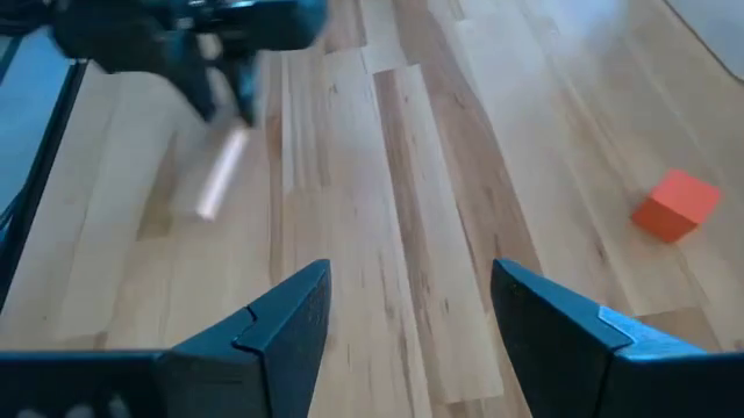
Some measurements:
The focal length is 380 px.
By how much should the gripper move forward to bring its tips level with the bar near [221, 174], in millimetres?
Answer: The bar near [221, 174] is 215 millimetres ahead.
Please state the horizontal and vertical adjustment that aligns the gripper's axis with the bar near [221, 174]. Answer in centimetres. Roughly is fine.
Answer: Go 15 centimetres left and 3 centimetres down.
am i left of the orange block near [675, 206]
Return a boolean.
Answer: True
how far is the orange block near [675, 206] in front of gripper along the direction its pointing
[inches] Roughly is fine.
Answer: 5 inches ahead.
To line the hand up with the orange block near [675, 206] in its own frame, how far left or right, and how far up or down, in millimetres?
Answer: It's 167 millimetres right and 21 millimetres down.
